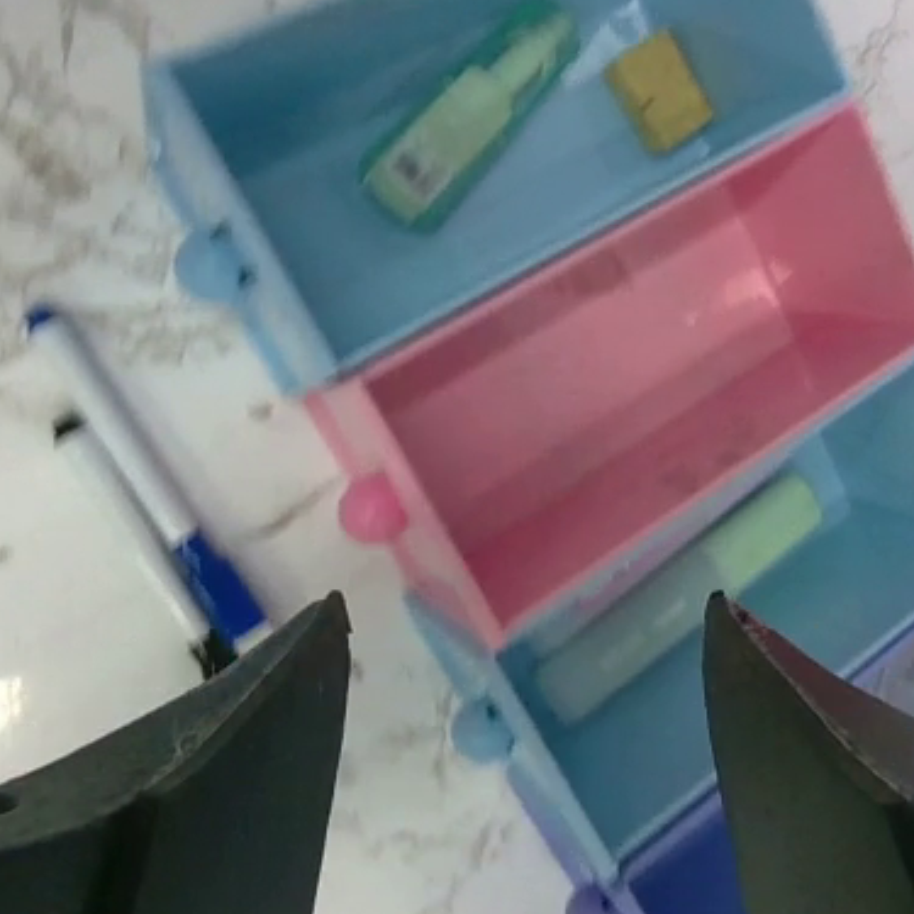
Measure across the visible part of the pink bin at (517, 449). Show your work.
Actual size ≈ 17.9 cm
Edges: (364, 542), (907, 245)
Size in pixels = √((907 - 364)² + (542 - 245)²) = 619 px
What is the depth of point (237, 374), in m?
0.276
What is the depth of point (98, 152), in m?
0.256
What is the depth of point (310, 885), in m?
0.122
